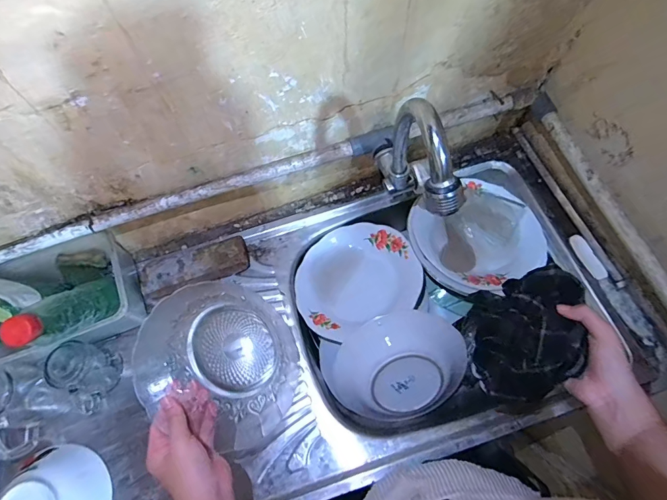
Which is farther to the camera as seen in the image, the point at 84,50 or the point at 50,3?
the point at 84,50

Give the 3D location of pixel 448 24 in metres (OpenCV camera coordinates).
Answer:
(0.140, -0.274, 0.485)

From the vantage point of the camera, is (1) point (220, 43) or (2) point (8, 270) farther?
(2) point (8, 270)

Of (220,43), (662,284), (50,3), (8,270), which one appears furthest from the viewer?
(8,270)

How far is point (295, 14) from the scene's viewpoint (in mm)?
405

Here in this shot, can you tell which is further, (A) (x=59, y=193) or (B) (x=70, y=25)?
(A) (x=59, y=193)

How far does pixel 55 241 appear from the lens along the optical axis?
561mm

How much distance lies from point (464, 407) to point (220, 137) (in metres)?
0.573

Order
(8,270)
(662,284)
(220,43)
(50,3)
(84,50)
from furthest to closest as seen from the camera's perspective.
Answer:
1. (8,270)
2. (662,284)
3. (220,43)
4. (84,50)
5. (50,3)

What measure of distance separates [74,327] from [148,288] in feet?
0.471

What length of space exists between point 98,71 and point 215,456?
1.380ft

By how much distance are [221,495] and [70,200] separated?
1.357ft

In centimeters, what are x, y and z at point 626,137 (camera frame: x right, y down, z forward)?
(40.0, -15.3, 55.0)

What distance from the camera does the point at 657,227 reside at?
0.549 metres

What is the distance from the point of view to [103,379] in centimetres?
60.5

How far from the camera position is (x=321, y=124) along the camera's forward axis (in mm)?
564

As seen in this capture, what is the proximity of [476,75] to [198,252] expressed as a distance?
0.509 m

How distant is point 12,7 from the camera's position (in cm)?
31.8

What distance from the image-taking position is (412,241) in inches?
25.42

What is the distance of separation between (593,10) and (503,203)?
0.290m

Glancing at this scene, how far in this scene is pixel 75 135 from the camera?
0.449m

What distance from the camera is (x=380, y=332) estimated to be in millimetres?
618

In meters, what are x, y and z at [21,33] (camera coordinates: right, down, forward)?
(-0.266, -0.185, 0.336)
